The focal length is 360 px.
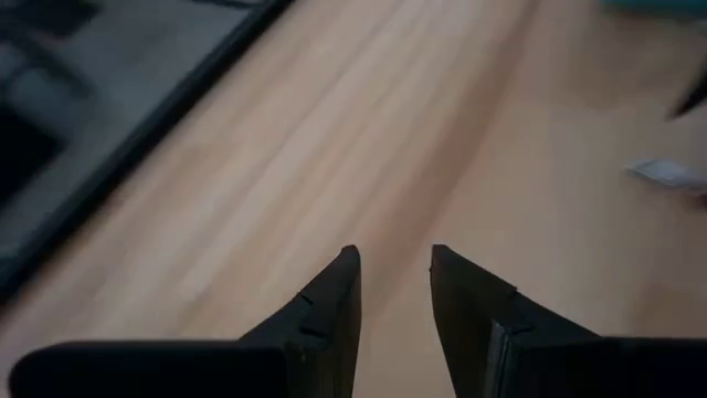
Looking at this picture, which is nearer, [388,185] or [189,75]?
[388,185]

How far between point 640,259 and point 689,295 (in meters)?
0.024

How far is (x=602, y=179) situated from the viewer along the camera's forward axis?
211 millimetres

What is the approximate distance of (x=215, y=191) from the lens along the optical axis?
0.290 metres

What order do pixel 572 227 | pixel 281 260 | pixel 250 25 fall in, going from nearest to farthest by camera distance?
pixel 572 227 → pixel 281 260 → pixel 250 25

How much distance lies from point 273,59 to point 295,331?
353 millimetres

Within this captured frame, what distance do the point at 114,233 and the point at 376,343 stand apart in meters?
0.240

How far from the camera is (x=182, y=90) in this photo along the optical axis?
0.356 metres

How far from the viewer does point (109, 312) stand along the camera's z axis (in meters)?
0.257

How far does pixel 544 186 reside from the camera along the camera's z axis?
219 mm

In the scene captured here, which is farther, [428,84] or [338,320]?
[428,84]

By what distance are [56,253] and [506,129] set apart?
37.6 cm

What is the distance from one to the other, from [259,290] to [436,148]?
0.510 feet

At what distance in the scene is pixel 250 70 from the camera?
36.4cm

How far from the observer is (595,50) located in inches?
10.24

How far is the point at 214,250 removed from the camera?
0.855ft

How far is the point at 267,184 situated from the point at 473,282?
224mm

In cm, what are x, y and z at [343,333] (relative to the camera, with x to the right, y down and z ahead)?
(-0.3, 2.6, 7.1)

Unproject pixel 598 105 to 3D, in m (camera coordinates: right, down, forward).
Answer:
(0.162, -0.064, 0.237)

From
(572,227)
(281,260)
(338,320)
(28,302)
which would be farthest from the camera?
(28,302)

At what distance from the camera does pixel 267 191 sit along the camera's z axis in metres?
0.276

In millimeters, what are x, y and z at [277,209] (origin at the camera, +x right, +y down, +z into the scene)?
(-58, 5, 264)

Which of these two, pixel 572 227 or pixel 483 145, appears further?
pixel 483 145
